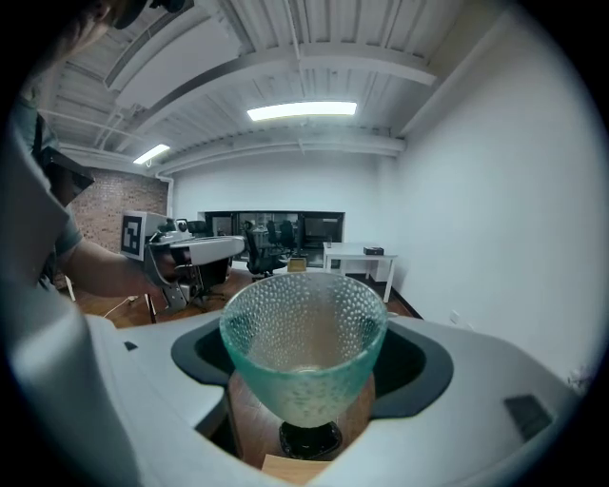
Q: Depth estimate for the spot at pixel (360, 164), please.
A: 214.0cm
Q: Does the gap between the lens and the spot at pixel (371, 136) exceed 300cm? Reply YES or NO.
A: NO
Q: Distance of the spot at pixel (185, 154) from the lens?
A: 203.8cm
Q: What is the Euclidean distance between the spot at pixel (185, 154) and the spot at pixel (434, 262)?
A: 406.2cm
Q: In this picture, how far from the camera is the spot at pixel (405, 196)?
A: 155.2cm
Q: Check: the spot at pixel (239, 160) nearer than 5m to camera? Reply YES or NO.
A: YES
